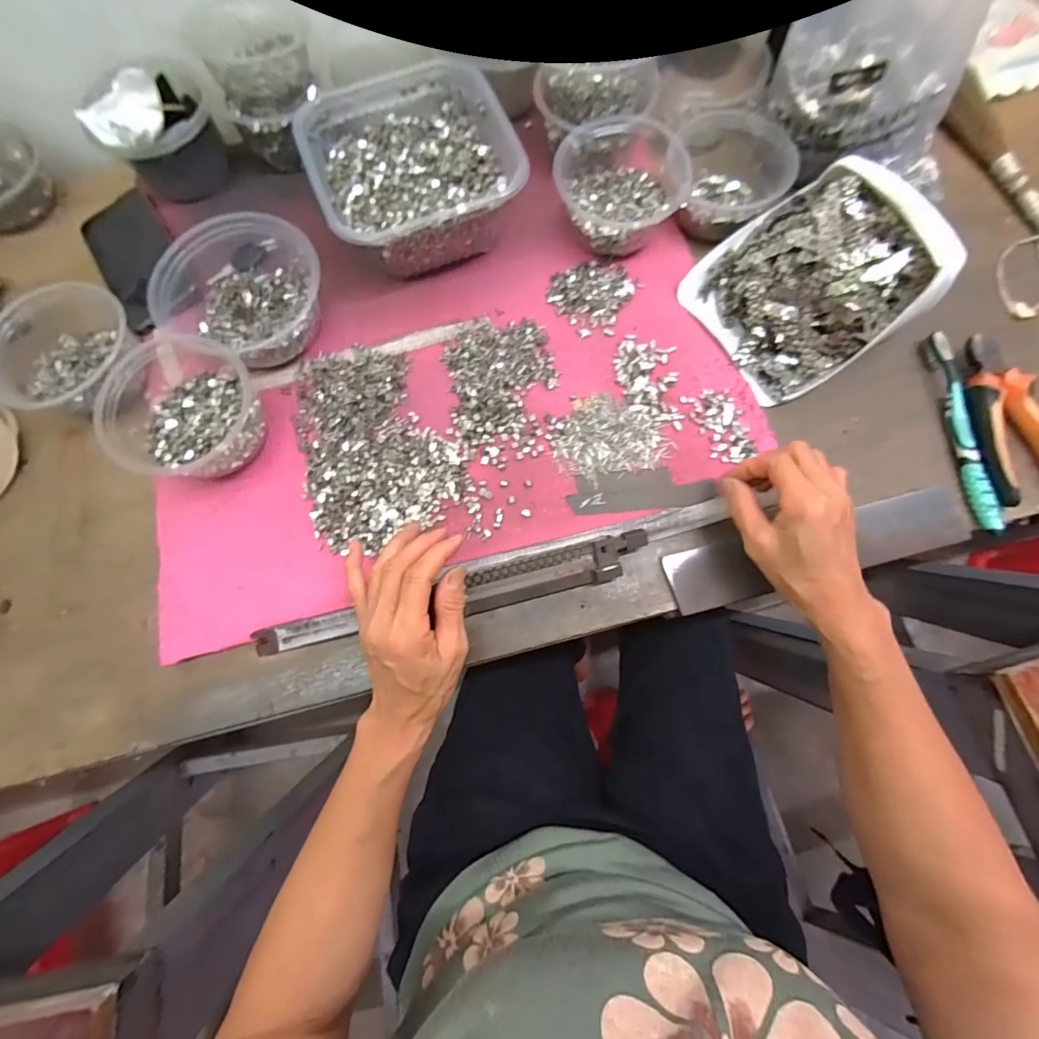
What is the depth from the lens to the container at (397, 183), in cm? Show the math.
Edge pixels: (318, 204), (515, 130)
Physical span across the line of sight ~ 19.6 cm
Span in the image = sqrt((515 - 318)**2 + (204 - 130)**2) = 210 px
Focal length ~ 460 px
Distance = focal length * physical span / span in the image = 460 * 19.6 / 210 = 42.9 cm
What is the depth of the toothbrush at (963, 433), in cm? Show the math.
Edge pixels: (930, 334), (991, 532)
Physical span across the line of sight ~ 17.9 cm
Span in the image = sqrt((991 - 930)**2 + (532 - 334)**2) = 207 px
Distance = focal length * physical span / span in the image = 460 * 17.9 / 207 = 39.8 cm
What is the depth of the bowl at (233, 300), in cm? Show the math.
Edge pixels: (146, 290), (320, 290)
Physical span across the line of sight ~ 15.5 cm
Span in the image = 320 - 146 = 174 px
Distance = focal length * physical span / span in the image = 460 * 15.5 / 174 = 41.0 cm
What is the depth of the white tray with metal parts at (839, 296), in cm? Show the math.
Edge pixels: (722, 351), (931, 203)
Physical span across the line of sight ~ 21.8 cm
Span in the image = sqrt((931 - 722)**2 + (351 - 203)**2) = 256 px
Distance = focal length * physical span / span in the image = 460 * 21.8 / 256 = 39.2 cm
